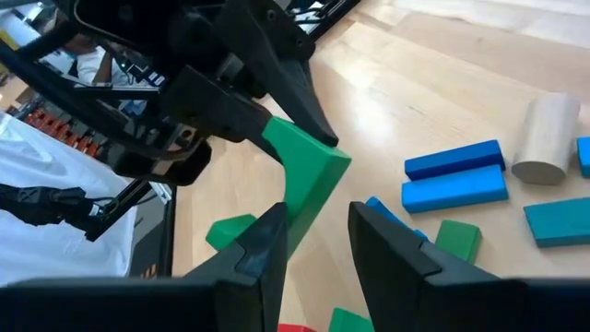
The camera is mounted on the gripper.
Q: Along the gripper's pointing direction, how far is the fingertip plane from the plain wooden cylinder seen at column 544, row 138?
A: about 4.0 in
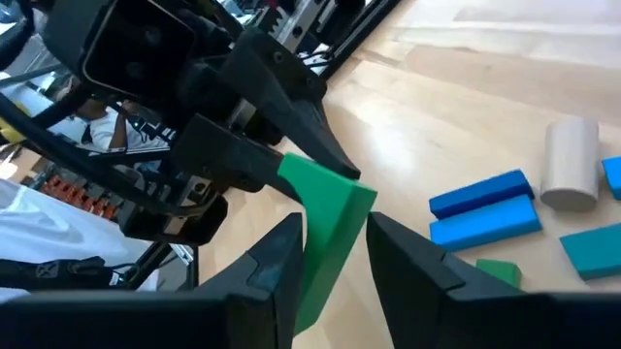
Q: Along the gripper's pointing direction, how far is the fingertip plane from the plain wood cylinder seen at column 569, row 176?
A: about 3.7 in
